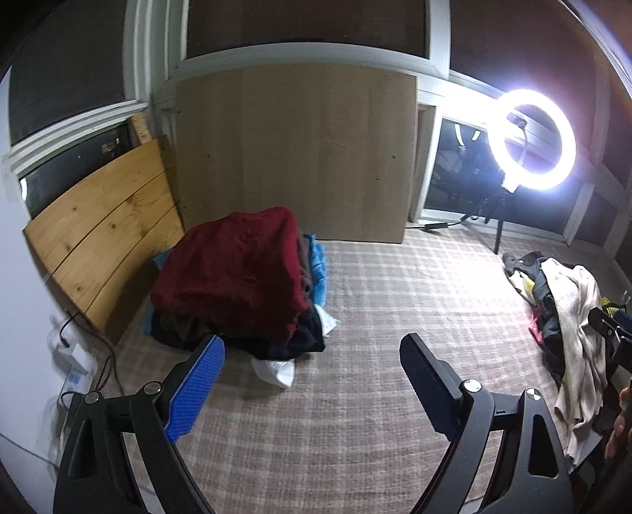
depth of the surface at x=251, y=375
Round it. ~0.31m
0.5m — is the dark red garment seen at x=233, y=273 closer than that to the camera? Yep
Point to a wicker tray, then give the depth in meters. No wicker tray in this image
